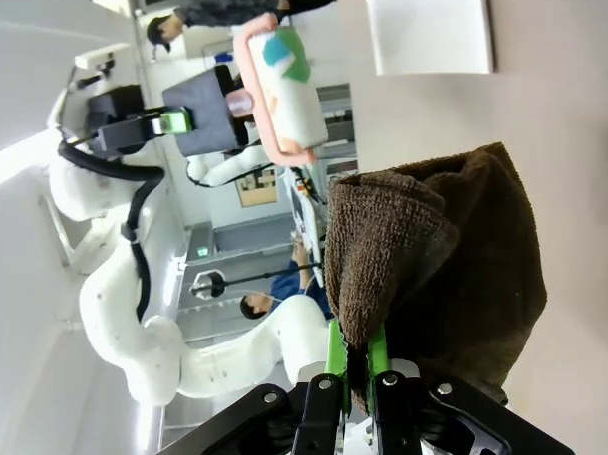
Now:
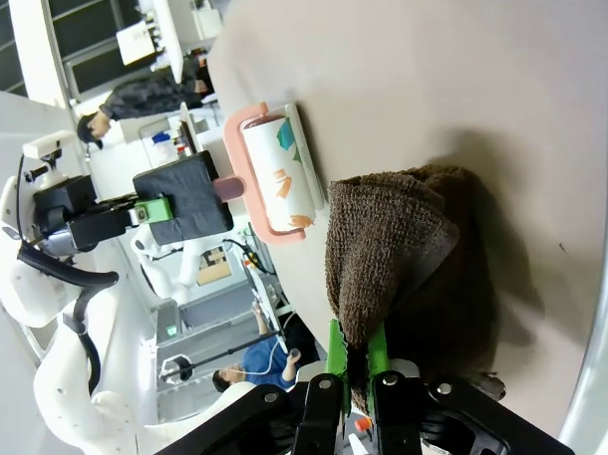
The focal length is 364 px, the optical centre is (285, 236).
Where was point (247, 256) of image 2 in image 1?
[302, 182]
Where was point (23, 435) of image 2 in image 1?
[37, 332]
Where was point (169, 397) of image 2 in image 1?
[189, 316]
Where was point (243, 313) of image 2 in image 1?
[278, 244]
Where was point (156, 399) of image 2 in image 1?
[177, 316]
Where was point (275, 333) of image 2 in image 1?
[314, 264]
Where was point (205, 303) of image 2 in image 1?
[241, 229]
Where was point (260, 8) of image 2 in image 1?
out of view
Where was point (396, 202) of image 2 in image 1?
moved
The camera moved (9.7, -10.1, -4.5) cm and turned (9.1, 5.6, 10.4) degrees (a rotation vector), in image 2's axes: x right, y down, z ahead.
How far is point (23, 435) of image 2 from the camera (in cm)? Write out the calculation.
In image 1: (37, 332)
Lens distortion: too large to triangulate
Estimated depth ≈ 160.0 cm
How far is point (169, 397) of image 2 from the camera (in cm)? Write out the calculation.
In image 1: (189, 316)
Lens distortion: too large to triangulate
Estimated depth ≈ 405.7 cm
